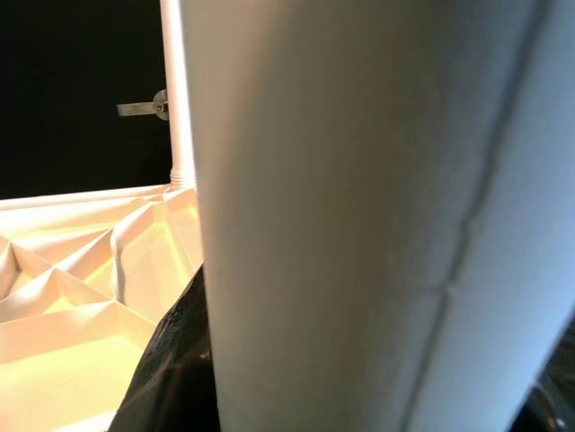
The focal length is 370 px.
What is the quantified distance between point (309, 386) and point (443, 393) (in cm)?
2.4

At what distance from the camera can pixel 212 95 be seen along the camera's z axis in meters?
0.057

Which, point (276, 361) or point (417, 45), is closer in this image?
point (417, 45)

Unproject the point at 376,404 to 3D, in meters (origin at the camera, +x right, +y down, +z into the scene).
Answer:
(0.016, 0.034, 0.065)

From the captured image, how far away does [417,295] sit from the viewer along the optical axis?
0.185 feet

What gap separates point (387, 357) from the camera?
2.41 inches

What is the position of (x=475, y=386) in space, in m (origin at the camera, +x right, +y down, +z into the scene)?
(0.034, 0.032, 0.066)

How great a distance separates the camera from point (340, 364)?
62 mm

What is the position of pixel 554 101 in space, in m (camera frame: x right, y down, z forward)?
(0.036, -0.015, 0.049)

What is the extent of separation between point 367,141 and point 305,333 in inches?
1.30

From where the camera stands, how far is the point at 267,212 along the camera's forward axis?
5.7 centimetres

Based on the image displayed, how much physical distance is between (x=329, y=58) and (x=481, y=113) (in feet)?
0.070

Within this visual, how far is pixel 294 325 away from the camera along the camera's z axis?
0.061 m

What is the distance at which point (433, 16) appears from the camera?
42 mm

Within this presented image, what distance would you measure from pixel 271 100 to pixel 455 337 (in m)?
0.049

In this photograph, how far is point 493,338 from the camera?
0.201ft

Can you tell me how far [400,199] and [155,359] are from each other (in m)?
0.051

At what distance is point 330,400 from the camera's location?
0.065 meters

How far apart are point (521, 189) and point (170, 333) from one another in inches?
2.50
